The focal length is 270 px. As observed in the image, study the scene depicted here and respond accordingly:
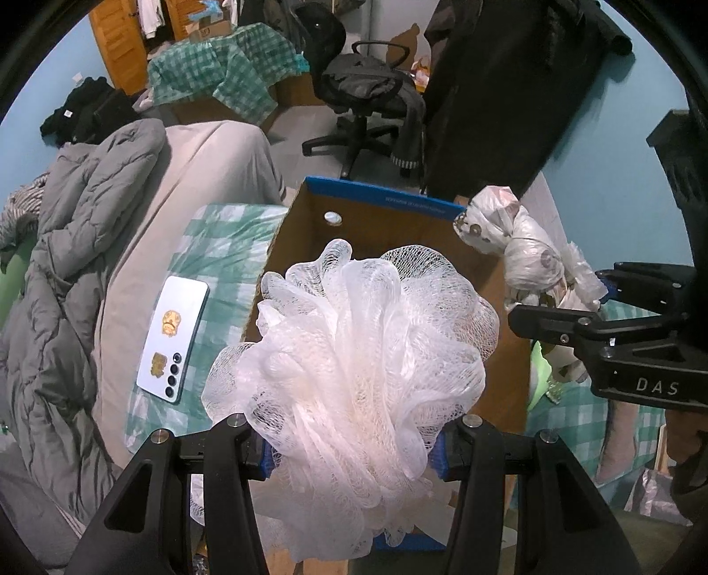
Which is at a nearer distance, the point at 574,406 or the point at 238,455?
the point at 238,455

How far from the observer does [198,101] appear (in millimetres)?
1080

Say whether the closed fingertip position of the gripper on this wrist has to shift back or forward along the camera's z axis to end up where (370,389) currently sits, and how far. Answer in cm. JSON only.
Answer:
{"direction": "back", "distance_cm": 5.6}

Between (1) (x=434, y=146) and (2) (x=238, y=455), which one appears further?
(1) (x=434, y=146)

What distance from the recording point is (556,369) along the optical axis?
0.431 feet

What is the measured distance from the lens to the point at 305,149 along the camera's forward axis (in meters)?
1.33

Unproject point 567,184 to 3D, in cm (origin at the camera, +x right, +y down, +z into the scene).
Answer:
(78.8, -41.8, 70.3)

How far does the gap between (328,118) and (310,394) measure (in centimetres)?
190.0

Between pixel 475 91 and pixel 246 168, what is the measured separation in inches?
33.12

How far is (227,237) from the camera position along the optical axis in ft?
1.13

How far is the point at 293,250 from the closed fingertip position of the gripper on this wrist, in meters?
0.17

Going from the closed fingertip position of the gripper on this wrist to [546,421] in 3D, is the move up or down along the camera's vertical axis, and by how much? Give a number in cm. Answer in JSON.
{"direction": "down", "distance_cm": 12.9}

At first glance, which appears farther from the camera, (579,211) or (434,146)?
(434,146)

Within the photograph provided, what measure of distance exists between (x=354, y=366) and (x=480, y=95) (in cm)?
99.2

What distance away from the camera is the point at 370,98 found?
84.1 centimetres

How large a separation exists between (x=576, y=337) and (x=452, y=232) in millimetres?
202

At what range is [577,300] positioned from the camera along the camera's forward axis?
117mm

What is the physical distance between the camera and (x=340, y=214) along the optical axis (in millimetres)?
290

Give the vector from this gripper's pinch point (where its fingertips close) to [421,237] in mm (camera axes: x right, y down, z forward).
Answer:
(78, -103, 164)

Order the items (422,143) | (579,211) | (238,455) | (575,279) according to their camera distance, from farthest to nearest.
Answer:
1. (422,143)
2. (579,211)
3. (575,279)
4. (238,455)

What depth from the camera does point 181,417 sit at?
0.836 ft

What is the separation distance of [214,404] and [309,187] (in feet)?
0.74

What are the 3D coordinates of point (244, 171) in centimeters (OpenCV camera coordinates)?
(-38.1, -44.8, 83.6)

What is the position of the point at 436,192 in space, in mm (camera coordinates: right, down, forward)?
(398, -505, 1189)

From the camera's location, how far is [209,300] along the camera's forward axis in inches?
12.26

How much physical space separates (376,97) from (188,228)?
2.909ft

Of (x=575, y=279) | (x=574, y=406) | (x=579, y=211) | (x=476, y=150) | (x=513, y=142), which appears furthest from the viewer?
(x=476, y=150)
